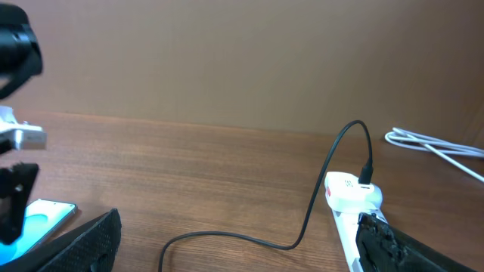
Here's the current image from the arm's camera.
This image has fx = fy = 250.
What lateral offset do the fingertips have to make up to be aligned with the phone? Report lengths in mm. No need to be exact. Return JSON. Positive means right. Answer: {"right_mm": -261}
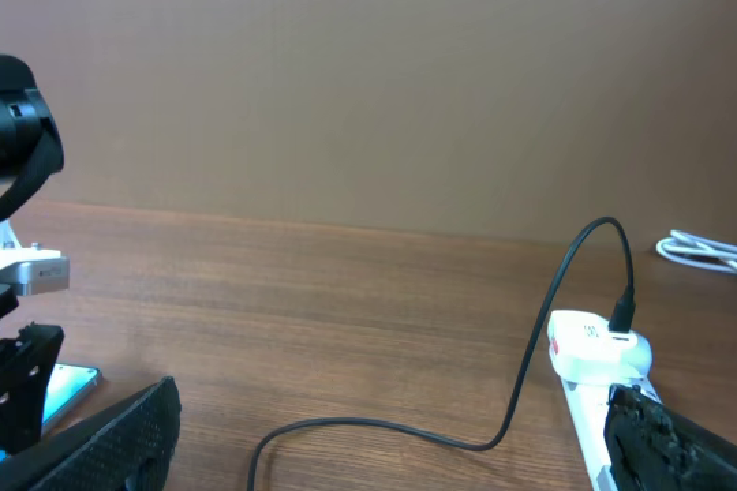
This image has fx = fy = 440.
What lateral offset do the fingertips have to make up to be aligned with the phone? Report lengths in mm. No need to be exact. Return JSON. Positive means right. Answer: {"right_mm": -244}
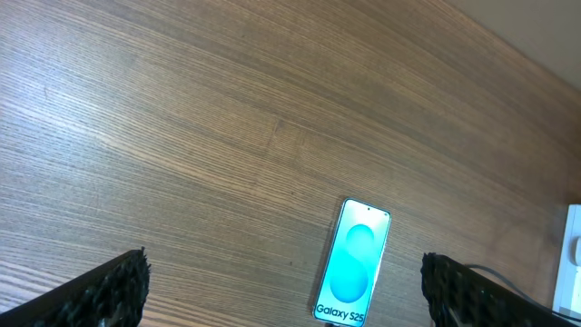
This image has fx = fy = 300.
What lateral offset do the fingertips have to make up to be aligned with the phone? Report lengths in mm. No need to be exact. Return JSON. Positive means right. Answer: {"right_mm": 77}
